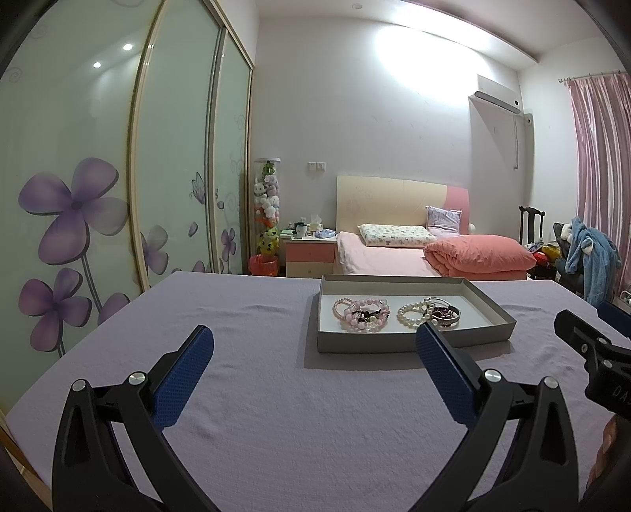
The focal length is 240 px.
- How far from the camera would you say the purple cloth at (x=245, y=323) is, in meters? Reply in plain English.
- The depth of the purple cloth at (x=245, y=323) is 0.361 meters.
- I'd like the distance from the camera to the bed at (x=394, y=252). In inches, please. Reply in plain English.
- The camera is separated from the bed at (x=394, y=252) by 70.5 inches.
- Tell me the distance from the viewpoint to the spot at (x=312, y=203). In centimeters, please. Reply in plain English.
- The spot at (x=312, y=203) lies at roughly 233.0 centimeters from the camera.
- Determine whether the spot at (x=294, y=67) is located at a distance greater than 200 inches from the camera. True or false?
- false
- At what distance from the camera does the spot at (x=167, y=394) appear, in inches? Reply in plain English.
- The spot at (x=167, y=394) is at a depth of 2.4 inches.
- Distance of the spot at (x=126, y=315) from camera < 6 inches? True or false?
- false
